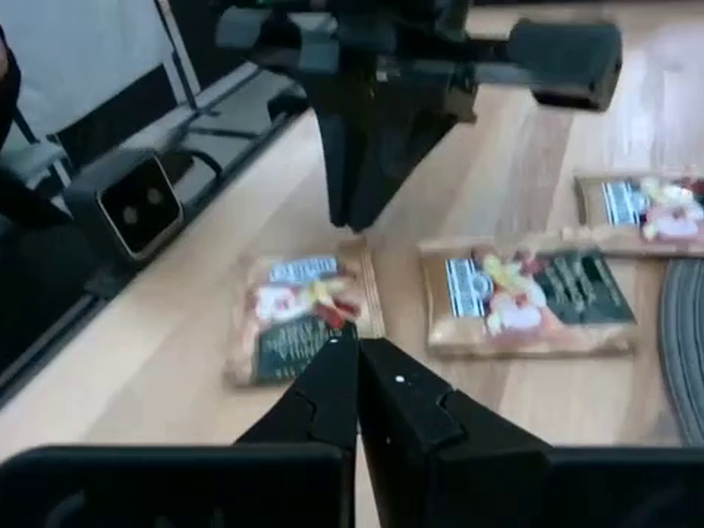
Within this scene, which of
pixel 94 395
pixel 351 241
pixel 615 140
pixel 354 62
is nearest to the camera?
pixel 94 395

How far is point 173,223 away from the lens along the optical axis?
254 mm

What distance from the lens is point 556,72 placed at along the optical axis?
16.6cm

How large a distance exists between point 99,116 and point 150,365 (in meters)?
2.227

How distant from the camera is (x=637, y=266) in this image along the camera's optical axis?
209 mm

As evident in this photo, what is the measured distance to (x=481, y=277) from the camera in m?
0.207

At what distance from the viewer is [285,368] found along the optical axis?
7.36 inches

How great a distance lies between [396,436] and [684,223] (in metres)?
0.206

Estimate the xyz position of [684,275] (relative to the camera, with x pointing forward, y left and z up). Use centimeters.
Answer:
(20.2, -13.3, -0.4)

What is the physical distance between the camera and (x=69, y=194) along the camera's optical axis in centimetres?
21.5

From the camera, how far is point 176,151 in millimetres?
265

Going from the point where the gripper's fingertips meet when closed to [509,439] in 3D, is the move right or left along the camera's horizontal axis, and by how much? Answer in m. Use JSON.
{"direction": "right", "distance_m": 0.019}

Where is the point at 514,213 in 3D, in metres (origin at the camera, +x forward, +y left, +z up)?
(0.245, -0.080, 0.025)

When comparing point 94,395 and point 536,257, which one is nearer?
point 94,395

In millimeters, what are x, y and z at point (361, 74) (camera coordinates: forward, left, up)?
(211, -4, 84)

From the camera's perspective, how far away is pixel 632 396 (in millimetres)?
165

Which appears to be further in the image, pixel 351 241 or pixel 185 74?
pixel 185 74

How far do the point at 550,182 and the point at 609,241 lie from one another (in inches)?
2.14

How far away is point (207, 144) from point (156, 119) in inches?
15.23

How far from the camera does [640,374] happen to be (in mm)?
172

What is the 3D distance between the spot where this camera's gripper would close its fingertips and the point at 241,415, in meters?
0.085

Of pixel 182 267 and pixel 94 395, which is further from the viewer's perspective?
pixel 182 267

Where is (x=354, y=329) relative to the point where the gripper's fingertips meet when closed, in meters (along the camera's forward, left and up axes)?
(0.088, 0.000, -0.008)

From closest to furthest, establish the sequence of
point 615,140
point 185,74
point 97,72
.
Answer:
1. point 615,140
2. point 97,72
3. point 185,74

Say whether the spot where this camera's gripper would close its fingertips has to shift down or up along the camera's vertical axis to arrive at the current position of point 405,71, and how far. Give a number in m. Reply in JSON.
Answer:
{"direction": "up", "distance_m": 0.097}

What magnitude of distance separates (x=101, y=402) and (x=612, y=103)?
33.8 cm

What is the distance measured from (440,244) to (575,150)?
113 millimetres
